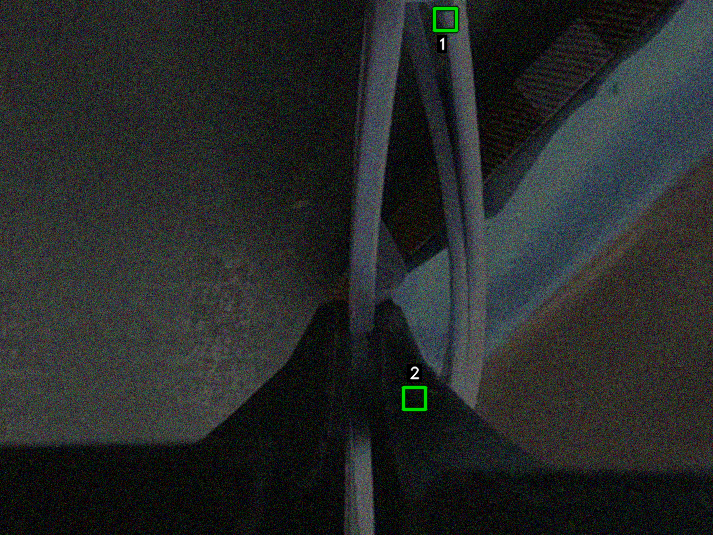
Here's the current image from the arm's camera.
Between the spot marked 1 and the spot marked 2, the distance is 5.6 centimetres.
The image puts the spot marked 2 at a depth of 9.4 centimetres.
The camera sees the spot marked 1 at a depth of 10.6 centimetres.
